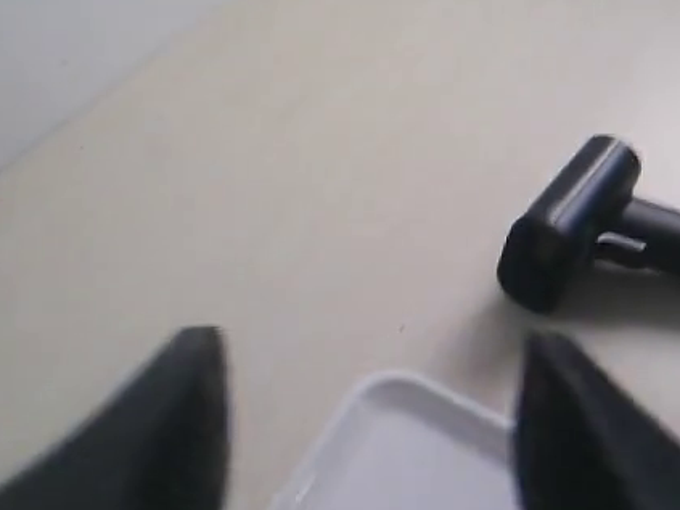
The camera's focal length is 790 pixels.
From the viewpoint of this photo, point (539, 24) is 0.669 m away.
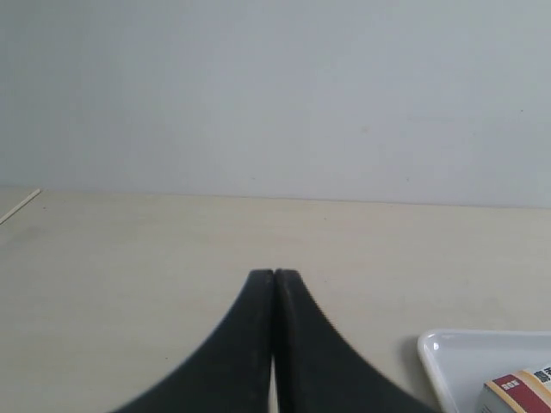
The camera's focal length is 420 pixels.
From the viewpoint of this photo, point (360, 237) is 0.597 m away.
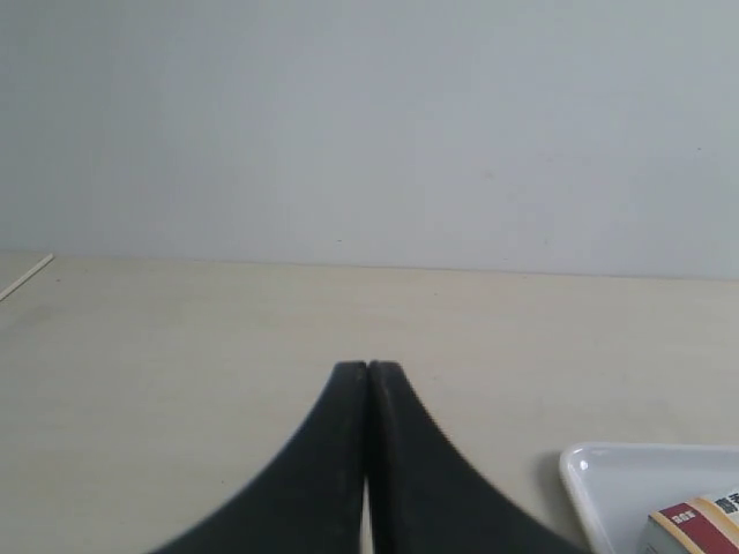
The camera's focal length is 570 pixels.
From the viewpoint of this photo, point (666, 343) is 0.568 m away.
